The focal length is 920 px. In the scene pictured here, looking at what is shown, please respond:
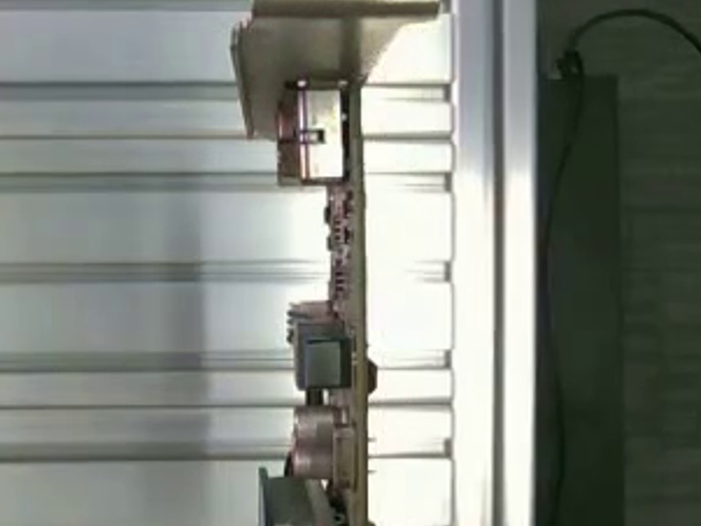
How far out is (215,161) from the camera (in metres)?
0.409

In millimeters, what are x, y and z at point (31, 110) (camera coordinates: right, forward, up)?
(-141, 400, 67)

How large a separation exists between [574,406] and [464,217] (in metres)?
0.488

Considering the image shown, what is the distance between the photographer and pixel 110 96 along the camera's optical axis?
40.4cm

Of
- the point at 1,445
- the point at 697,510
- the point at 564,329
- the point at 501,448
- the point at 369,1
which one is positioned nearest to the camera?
the point at 369,1

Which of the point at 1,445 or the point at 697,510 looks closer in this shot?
the point at 1,445

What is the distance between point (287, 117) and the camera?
143 millimetres

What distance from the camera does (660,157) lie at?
1336 mm

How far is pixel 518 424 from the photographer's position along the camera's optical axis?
1.382 feet

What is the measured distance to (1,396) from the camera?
39.5cm

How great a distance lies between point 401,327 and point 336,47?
0.972ft

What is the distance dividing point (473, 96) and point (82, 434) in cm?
23.2

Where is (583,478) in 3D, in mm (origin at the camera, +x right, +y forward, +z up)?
(216, 858, -201)

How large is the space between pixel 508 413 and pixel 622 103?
1004 millimetres

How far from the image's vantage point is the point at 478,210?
0.422 m

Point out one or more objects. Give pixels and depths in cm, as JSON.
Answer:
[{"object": "gpu", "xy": [341, 357], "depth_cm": 14.5}]

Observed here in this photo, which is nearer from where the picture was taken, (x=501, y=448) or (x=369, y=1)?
(x=369, y=1)

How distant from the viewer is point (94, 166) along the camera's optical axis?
0.402 metres
